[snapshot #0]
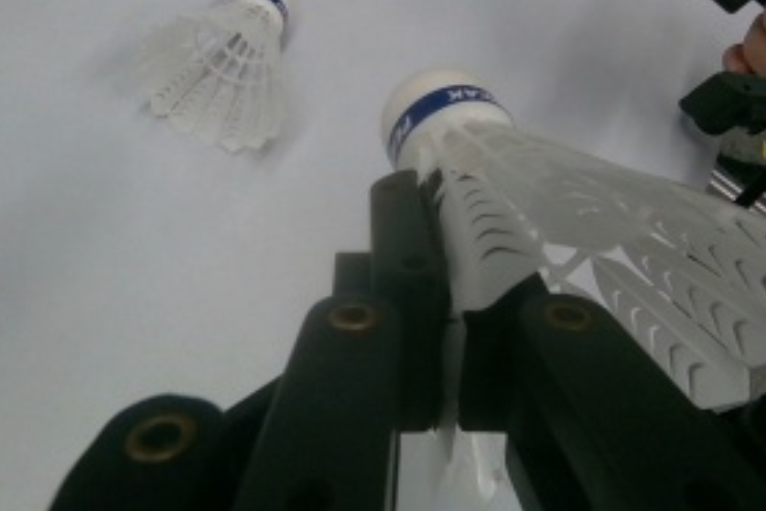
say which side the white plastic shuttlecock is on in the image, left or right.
Left
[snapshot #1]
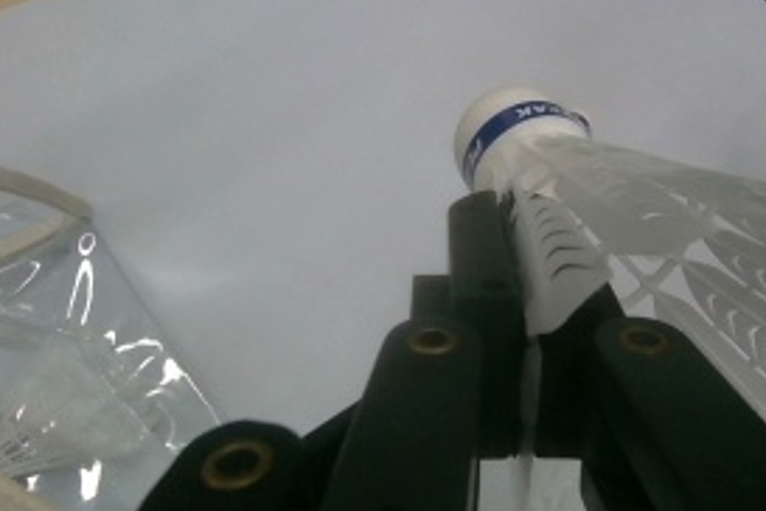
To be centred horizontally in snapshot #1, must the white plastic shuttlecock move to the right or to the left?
Right
